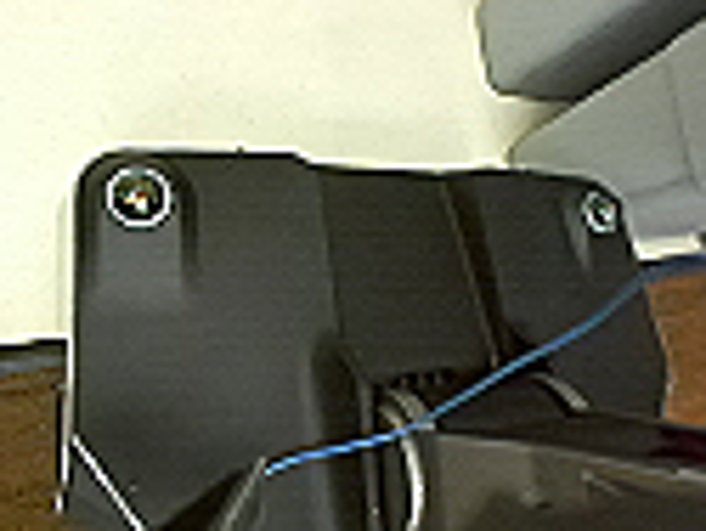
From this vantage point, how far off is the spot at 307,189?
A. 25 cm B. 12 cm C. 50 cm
C
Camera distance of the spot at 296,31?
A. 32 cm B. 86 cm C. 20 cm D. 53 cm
B
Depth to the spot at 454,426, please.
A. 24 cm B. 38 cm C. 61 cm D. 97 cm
B
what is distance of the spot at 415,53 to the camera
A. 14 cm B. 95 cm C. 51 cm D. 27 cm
B
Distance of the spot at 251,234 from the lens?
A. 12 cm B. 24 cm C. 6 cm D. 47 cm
D
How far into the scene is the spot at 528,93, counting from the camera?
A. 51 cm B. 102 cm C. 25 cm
B
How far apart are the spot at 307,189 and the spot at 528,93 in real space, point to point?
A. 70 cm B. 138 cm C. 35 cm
A
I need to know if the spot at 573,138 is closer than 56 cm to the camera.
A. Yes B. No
B
